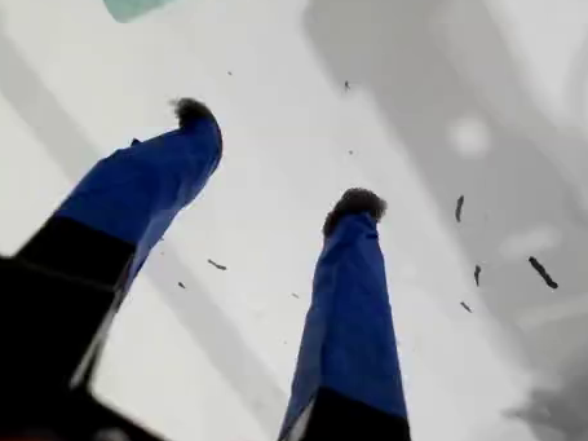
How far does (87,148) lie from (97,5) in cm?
7.4

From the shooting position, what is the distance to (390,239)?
0.277 metres

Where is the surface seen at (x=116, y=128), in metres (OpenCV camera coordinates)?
(-0.086, -0.045, 0.318)

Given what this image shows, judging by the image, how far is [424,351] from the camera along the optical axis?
0.295 meters

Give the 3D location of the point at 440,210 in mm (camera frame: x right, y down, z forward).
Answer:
(61, -4, 261)

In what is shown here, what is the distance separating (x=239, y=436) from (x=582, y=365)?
0.208 m

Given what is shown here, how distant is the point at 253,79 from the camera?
0.273 meters

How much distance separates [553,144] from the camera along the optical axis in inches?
9.00

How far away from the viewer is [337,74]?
255 millimetres

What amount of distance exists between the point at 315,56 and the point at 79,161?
0.151 meters

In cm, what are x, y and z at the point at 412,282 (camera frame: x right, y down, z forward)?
(5.4, 2.8, 28.2)

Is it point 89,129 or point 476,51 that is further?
point 89,129

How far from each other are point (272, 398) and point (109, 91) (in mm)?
184

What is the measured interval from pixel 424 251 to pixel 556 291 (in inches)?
2.20

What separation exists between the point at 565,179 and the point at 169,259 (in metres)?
0.203

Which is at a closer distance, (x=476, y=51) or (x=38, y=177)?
(x=476, y=51)

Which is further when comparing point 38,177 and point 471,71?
point 38,177

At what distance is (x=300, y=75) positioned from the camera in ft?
0.860

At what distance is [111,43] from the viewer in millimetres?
297

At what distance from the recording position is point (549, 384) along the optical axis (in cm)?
27.3

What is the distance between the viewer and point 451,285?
273 mm
